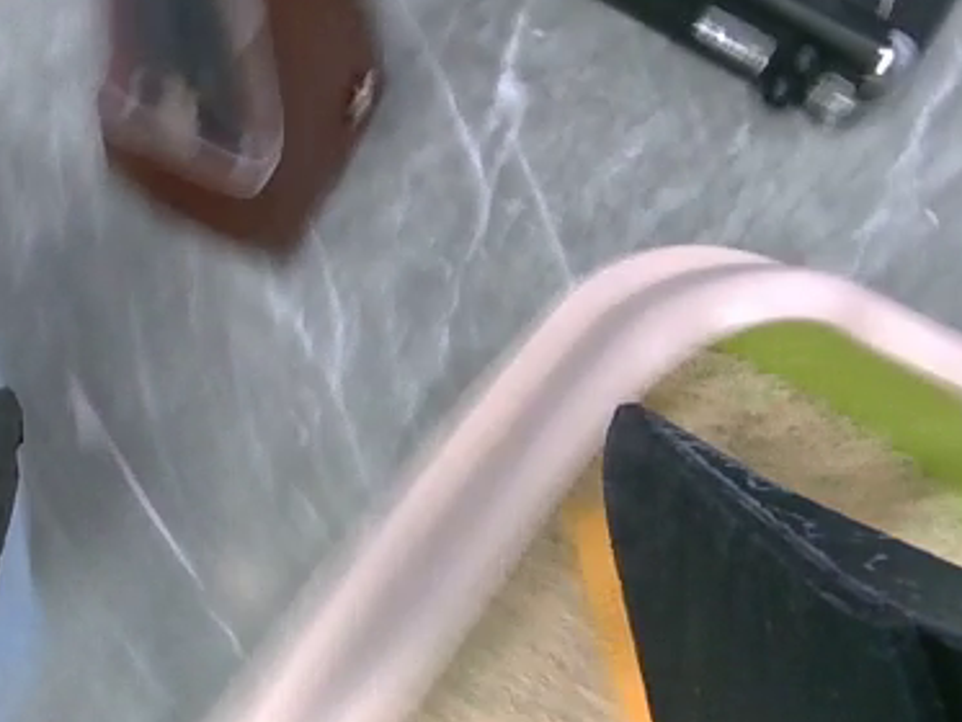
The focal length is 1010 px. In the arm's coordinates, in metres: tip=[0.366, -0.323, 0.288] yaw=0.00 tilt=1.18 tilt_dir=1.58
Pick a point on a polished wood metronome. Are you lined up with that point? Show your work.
Polished wood metronome: pixel (243, 83)
Where the gripper would land, going straight down: (341, 539)
Error right in the picture ≈ -0.034 m
Error up in the picture ≈ 0.145 m
Picture right, in the arm's axes = (cos(yaw), sin(yaw)) = (cos(0.00), sin(0.00)) = (1.000, 0.000)
Picture up, in the arm's axes = (-sin(yaw), cos(yaw)) = (0.000, 1.000)
Move = error right × picture right + error up × picture up = -0.034 × (1.000, 0.000) + 0.145 × (0.000, 1.000) = (-0.034, 0.145) m
Target = tip + move = (0.366, -0.323) + (-0.034, 0.145) = (0.332, -0.178) m
Length of the move = √((-0.034)² + 0.145²) = 0.149 m
Lined up (within 0.02 m)? 0.149 ≥ 0.02, so no
